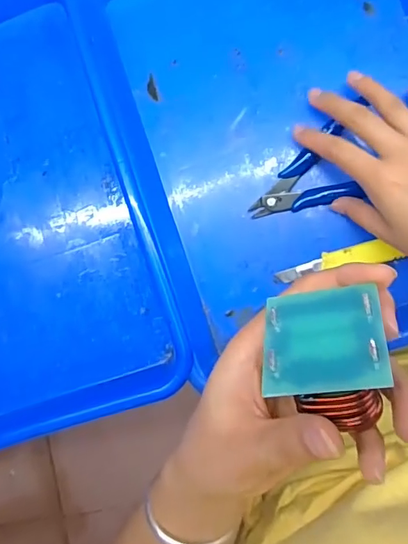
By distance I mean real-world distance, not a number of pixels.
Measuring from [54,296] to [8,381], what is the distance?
7.5 centimetres

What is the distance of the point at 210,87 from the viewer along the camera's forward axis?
0.337 metres

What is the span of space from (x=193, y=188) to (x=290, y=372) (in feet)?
0.666

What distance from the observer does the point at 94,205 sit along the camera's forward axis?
358 mm

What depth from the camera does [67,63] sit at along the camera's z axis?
13.80 inches

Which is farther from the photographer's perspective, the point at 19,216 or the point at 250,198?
the point at 19,216

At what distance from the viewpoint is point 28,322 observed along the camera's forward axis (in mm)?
379

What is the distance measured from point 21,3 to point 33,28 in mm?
19

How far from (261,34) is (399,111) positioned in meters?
0.126

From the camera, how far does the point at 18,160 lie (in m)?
0.369

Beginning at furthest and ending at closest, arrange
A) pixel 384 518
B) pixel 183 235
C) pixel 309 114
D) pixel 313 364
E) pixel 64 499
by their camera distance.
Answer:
pixel 64 499, pixel 183 235, pixel 309 114, pixel 384 518, pixel 313 364

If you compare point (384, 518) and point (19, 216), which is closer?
point (384, 518)

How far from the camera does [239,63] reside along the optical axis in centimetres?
33.0

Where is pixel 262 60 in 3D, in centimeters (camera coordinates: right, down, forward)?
(4.5, -16.1, 32.5)

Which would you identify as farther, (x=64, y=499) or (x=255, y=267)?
(x=64, y=499)

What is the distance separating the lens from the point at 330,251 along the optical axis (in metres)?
0.318

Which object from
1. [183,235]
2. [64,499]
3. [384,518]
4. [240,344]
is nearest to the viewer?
[240,344]

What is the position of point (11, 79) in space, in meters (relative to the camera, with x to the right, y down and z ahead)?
(-0.154, -0.156, 0.365)

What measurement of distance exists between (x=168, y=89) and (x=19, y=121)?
12.4cm

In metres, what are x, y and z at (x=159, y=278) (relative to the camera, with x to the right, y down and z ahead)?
(-0.030, 0.002, 0.324)

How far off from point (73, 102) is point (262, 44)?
0.506 ft

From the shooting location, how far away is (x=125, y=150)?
12.69 inches

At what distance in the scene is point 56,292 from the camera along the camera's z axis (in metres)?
0.373
